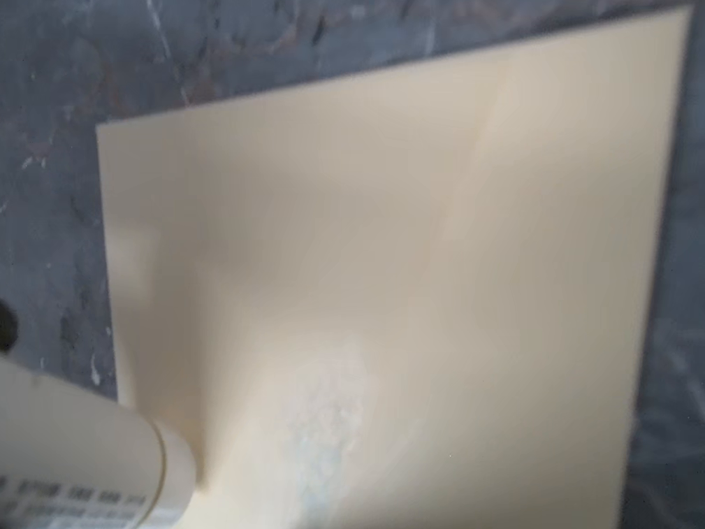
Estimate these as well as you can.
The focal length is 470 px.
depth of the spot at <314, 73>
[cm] 8 centimeters
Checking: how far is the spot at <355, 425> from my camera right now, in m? 0.08 meters
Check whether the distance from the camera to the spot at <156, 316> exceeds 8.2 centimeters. yes
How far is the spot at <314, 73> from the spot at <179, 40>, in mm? 35 millimeters
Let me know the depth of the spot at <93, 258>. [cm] 12 centimeters
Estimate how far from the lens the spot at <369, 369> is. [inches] 3 inches
